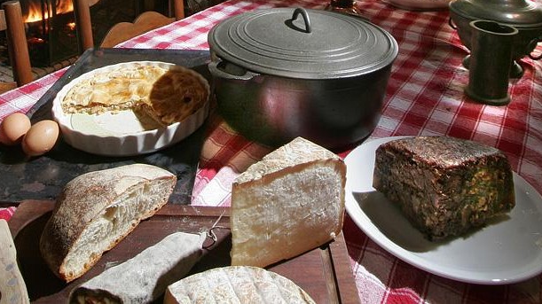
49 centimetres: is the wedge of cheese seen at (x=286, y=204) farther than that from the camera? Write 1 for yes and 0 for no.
1
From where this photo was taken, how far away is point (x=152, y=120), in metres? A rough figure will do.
1.15 metres
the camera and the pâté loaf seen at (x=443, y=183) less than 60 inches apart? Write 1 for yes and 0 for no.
1
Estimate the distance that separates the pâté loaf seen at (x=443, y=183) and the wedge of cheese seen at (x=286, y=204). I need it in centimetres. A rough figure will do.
19 centimetres
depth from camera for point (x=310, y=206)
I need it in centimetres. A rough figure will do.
90 centimetres
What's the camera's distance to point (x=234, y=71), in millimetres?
1061 millimetres
